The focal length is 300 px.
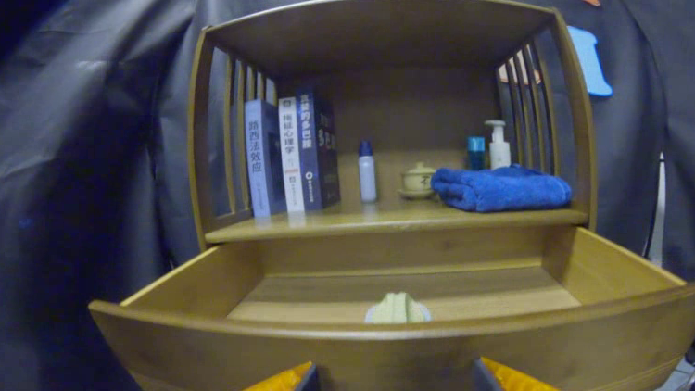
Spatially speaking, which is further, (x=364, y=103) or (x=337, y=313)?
(x=364, y=103)

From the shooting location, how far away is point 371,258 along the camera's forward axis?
0.480m

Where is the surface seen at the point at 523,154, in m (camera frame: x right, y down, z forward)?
(0.343, -0.111, 0.535)

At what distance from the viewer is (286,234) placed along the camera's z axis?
1.235ft

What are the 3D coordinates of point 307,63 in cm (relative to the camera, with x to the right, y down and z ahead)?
(-9.9, -34.2, 61.6)

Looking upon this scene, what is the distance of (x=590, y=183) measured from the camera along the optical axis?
1.008 feet

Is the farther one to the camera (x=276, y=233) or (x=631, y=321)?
(x=276, y=233)

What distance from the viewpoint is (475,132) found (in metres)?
0.660

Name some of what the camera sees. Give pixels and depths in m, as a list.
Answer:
- open drawer (279, 352): 0.134 m
- countertop (316, 225): 0.389 m

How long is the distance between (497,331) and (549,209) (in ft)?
1.077

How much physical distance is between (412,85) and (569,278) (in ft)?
1.898

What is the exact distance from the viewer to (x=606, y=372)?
0.102 m

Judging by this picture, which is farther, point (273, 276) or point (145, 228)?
point (145, 228)

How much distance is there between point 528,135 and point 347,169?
404 millimetres

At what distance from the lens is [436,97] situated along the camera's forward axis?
0.669 meters

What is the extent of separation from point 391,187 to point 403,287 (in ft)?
1.062

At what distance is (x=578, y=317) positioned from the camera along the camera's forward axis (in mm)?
106

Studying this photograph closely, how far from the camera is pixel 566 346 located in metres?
0.106
